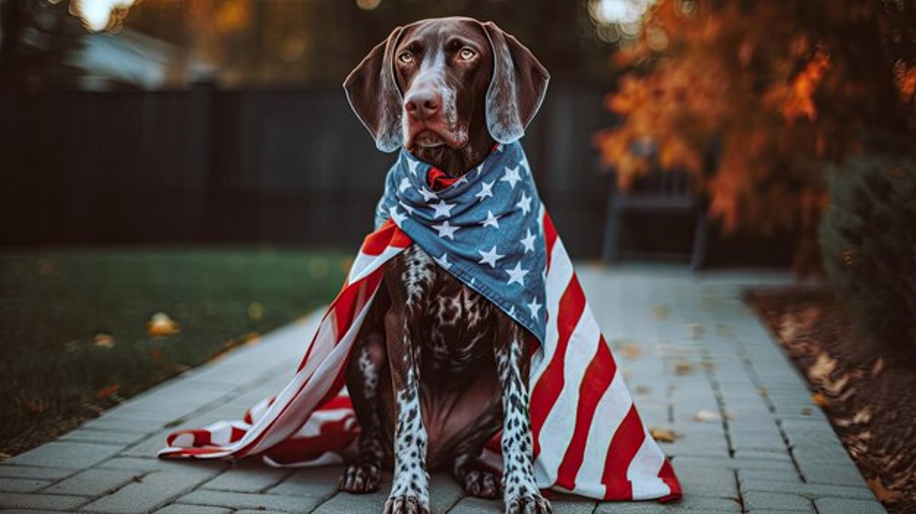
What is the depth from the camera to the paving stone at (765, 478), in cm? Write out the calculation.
Opposite edges: (738, 479), (801, 483)
Real size parallel to the image plane ≈ 21.0 cm
Apparent size = sqrt((801 - 738)^2 + (483 - 479)^2) = 63 px
Focal length ≈ 970 px
Depth = focal length * real size / apparent size = 970 * 21.0 / 63 = 323.3 cm
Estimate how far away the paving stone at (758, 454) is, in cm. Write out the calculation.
Opposite edges: (733, 454), (790, 456)
Real size parallel to the image plane ≈ 20.7 cm
Apparent size = sqrt((790 - 733)^2 + (456 - 454)^2) = 57 px
Depth = focal length * real size / apparent size = 970 * 20.7 / 57 = 352.3 cm
